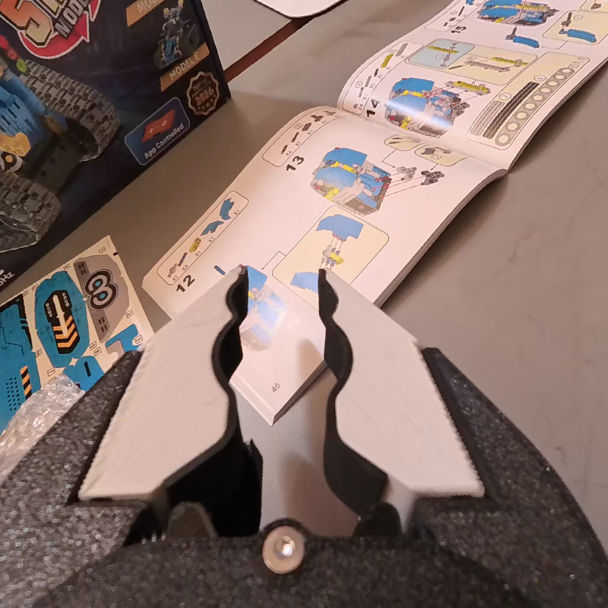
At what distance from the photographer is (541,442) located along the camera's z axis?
0.14 m

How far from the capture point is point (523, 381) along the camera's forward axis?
6.15 inches

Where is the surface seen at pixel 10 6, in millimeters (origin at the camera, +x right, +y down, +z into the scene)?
(-149, -150, 183)

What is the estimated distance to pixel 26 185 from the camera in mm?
232

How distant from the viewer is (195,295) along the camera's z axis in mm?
214

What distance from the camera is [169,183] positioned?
0.903ft

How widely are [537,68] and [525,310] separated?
161 millimetres

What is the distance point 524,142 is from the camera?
0.677ft

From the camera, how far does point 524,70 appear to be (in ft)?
0.77

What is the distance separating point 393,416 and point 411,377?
0.01m

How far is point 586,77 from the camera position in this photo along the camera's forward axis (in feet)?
0.72

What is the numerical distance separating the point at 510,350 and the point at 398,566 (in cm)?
13.7

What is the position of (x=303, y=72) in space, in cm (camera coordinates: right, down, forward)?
(-0.2, -18.9, 30.8)

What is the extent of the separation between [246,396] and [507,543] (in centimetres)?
13.5

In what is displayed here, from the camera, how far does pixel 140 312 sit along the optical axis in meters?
0.22

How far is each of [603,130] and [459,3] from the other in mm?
171

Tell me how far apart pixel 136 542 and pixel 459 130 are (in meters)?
0.25

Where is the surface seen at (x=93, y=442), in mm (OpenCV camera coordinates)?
(-40, 26, 68)
